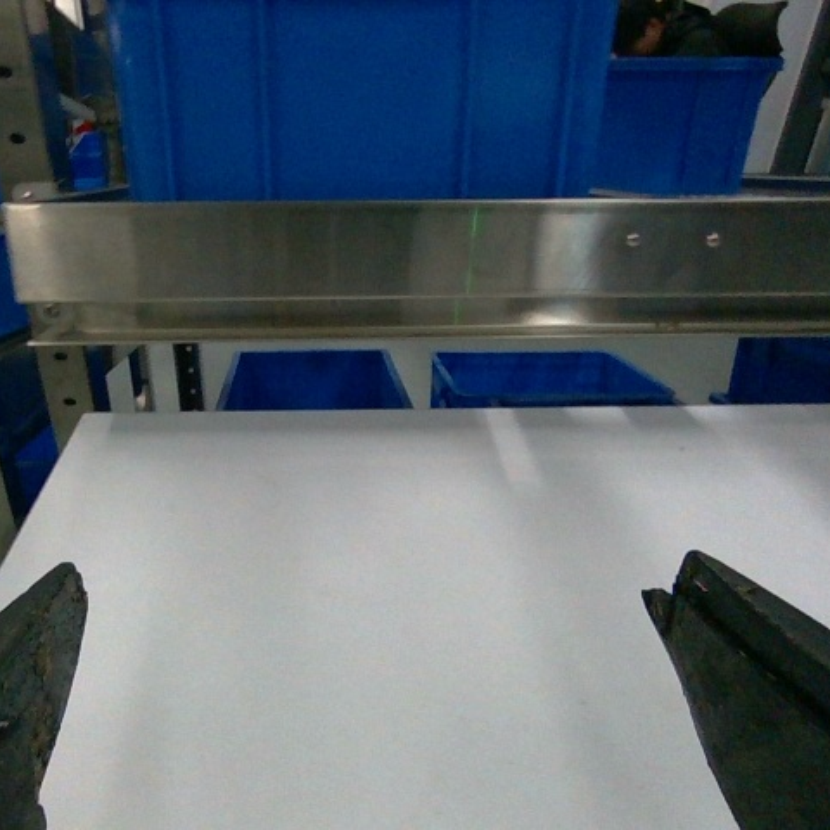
**Question:** distance left right from fingers to the big blue crate at (255, 99)? Round it. Write numbers in words.
**Answer:** left five centimetres

**Question:** Distance the end effector must still advance to come level with the big blue crate at (255, 99)? Round it. Write numbers in words.
**Answer:** forty-four centimetres

